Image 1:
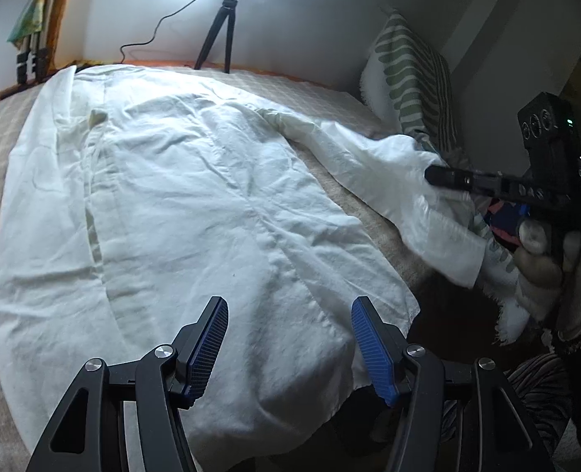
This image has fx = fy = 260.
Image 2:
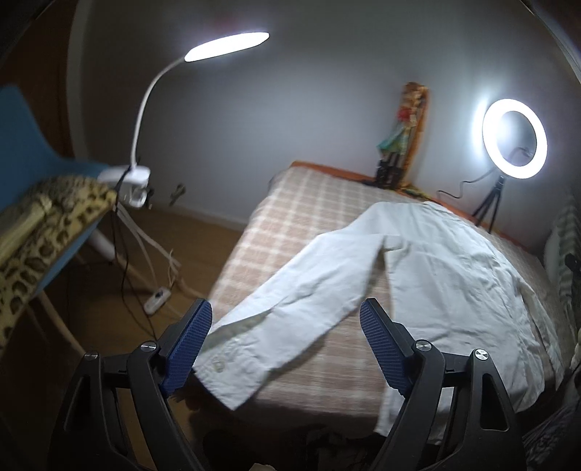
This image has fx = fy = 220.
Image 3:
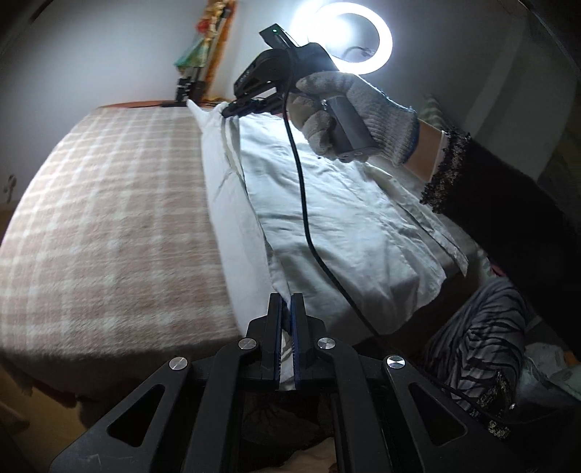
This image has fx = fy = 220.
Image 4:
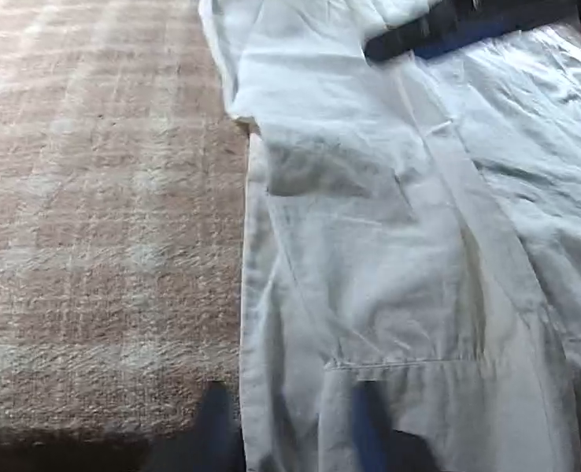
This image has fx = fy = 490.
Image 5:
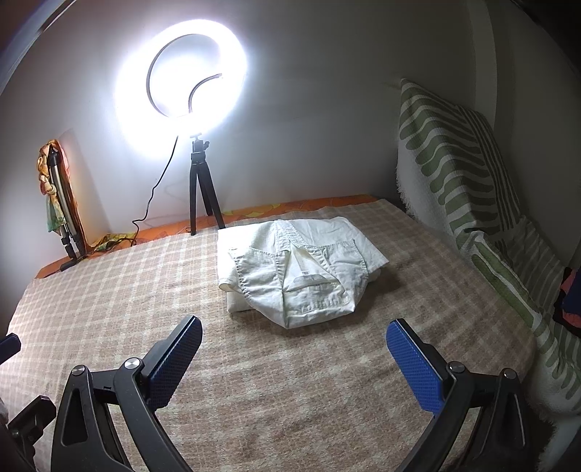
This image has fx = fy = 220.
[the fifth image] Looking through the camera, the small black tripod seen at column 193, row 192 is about 43.1 cm away.
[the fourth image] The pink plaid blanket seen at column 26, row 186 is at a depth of 16.9 cm.
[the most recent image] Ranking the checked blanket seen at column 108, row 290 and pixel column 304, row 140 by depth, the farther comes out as pixel column 304, row 140.
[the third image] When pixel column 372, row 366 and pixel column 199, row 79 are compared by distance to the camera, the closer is pixel column 372, row 366.
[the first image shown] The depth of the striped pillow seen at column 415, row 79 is 59.7 cm.
